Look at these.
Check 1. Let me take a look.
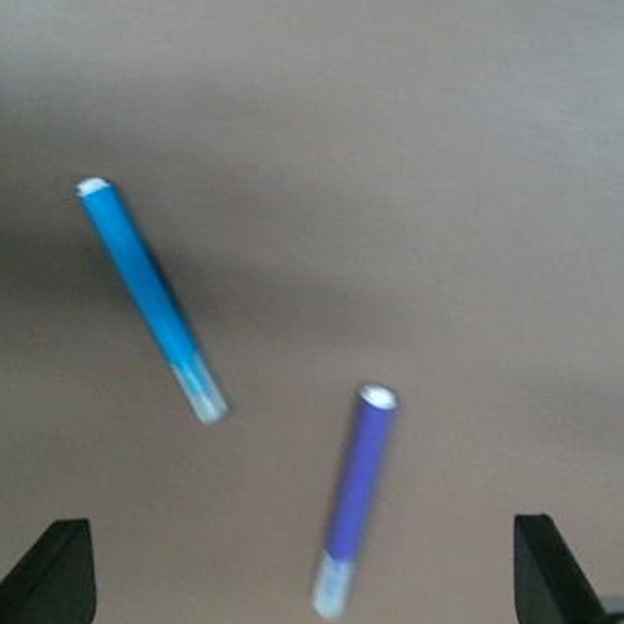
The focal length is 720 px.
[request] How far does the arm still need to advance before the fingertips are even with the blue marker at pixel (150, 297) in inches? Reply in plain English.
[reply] 7.4 inches along the approach axis.
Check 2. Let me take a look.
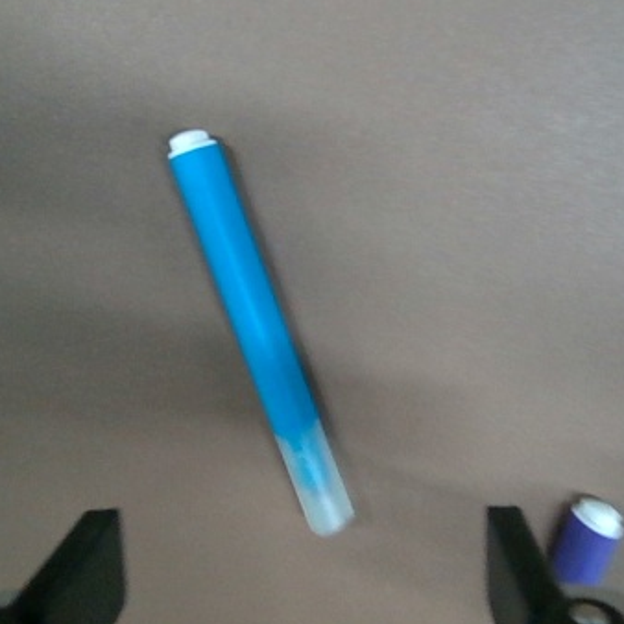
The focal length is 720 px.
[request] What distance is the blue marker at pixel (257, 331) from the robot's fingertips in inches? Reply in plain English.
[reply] Approximately 2.7 inches.
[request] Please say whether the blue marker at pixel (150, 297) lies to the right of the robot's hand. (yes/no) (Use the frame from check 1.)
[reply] no
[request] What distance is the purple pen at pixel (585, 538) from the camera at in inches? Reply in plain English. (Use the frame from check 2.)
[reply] About 8.7 inches.
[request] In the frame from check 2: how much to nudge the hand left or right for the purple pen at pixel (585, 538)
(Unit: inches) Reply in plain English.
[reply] About 3.3 inches to the right, I think.
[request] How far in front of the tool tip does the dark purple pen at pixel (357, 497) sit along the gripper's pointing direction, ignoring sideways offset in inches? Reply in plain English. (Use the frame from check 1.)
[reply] About 7.6 inches, forward only.
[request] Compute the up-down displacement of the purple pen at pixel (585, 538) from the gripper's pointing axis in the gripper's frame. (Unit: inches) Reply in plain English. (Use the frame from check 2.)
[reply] Go 1.2 inches down.
